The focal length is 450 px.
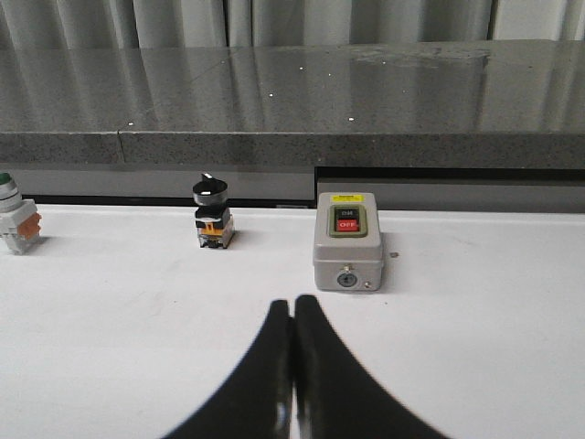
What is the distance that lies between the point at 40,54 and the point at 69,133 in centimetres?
64.7

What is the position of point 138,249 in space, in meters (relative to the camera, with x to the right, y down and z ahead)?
(-0.159, 0.042, 0.474)

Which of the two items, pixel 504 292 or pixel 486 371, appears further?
pixel 504 292

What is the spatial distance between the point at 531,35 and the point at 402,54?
33.0 centimetres

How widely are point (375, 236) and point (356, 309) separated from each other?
63 millimetres

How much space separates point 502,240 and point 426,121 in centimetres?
15.2

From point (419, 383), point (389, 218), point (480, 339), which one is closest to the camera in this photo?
point (419, 383)

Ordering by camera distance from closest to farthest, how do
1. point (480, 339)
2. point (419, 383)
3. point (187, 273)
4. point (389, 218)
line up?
1. point (419, 383)
2. point (480, 339)
3. point (187, 273)
4. point (389, 218)

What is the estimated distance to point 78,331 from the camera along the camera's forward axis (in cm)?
36.8

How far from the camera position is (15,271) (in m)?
0.45

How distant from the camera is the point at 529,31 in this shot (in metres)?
0.98

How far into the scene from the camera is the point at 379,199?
0.53 meters

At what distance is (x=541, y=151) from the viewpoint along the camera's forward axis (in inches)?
18.08

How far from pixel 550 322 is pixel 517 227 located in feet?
0.49

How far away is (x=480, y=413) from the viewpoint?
0.29 meters

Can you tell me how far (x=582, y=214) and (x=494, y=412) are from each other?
0.31 metres

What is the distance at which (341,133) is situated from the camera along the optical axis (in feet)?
1.58

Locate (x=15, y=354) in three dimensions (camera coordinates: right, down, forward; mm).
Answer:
(-210, 111, 347)

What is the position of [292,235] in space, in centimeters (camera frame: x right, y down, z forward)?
(0.3, 2.9, 48.7)

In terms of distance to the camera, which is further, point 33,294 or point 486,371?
point 33,294

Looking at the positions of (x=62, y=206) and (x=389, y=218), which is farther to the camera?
(x=62, y=206)

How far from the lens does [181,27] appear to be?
42.83 inches

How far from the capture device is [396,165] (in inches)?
19.18
